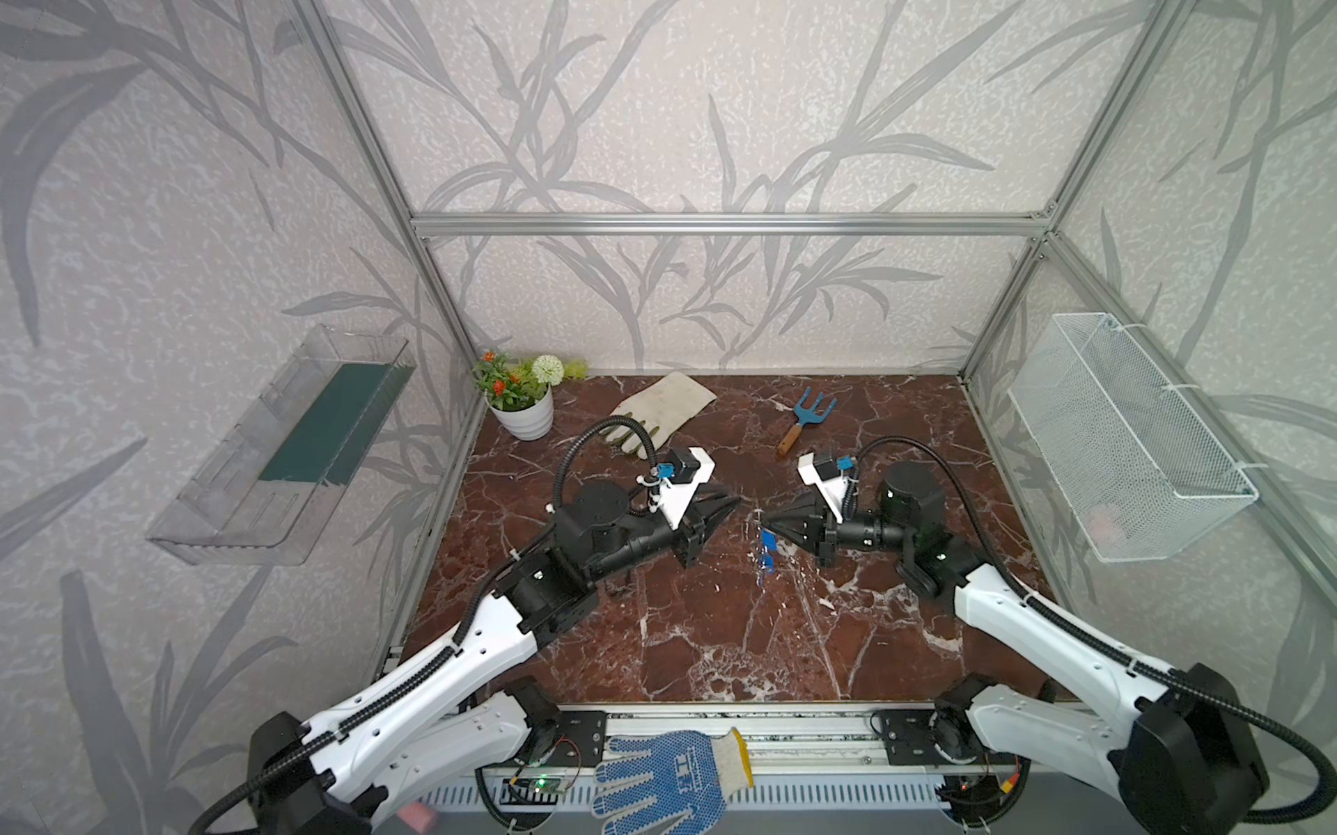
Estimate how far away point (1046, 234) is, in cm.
96.9
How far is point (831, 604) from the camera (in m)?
0.89
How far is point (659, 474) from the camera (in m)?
0.54
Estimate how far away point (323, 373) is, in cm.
77.2
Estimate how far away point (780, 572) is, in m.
0.93
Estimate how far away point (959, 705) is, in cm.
64.8
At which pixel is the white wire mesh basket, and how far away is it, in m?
(1146, 474), 0.640 m
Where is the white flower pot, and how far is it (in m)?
(532, 422), 1.059 m
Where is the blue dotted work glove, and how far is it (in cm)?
(697, 765), 72.5 cm
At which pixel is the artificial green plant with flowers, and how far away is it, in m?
(517, 382), 0.997 m
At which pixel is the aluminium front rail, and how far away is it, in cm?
(806, 762), 74.1 cm
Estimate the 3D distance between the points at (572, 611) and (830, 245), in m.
0.85
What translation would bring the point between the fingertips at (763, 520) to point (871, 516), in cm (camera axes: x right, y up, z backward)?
13.3, 1.6, 5.3
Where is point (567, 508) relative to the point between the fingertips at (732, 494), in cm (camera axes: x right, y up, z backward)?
-17.2, 0.9, 15.3
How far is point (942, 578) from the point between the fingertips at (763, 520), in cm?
23.4
